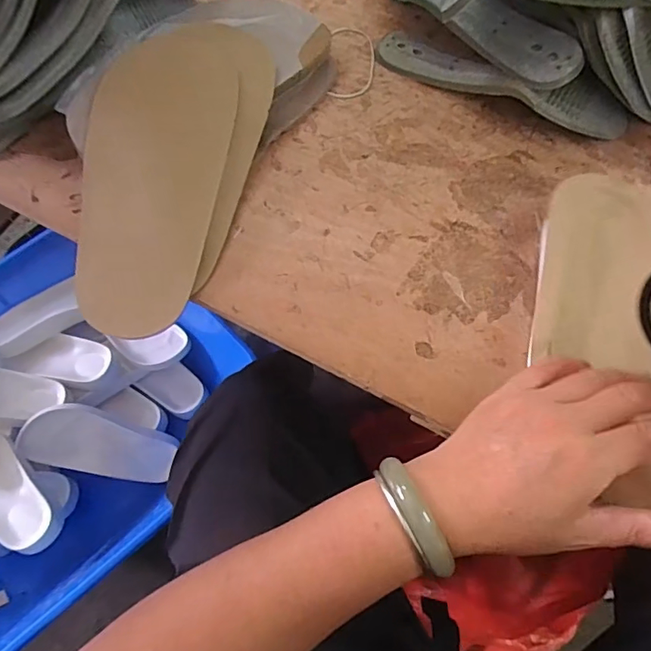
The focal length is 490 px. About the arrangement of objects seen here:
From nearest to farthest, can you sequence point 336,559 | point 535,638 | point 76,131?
point 336,559
point 76,131
point 535,638

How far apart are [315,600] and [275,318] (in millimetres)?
189

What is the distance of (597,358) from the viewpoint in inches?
13.52

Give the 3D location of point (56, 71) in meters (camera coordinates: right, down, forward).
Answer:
(-0.222, -0.210, 0.405)

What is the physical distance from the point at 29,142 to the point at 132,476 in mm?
540

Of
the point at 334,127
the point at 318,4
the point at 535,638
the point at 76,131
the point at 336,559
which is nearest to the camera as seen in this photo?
the point at 336,559

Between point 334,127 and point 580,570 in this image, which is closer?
point 334,127

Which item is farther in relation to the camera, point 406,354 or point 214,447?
point 214,447

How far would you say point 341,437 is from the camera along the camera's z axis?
538 mm

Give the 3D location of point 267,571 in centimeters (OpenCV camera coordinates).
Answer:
(-3.1, 13.4, 26.7)

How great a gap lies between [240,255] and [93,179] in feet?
0.420

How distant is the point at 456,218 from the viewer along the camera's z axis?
16.25 inches

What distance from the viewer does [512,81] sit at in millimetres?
427

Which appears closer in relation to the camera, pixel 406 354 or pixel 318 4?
pixel 406 354

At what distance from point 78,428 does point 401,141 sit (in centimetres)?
64.9

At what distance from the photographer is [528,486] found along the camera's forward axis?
25.5 centimetres

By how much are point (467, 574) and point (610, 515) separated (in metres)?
0.632

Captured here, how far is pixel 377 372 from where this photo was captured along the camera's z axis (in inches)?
13.89

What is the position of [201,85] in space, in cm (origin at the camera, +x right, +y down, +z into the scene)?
(-10.3, -20.1, 40.9)

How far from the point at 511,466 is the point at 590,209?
22.5 cm

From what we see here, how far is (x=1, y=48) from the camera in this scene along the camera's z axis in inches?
15.41

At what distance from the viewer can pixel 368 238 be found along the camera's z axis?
15.80 inches

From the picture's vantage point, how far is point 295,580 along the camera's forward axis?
26.4 cm
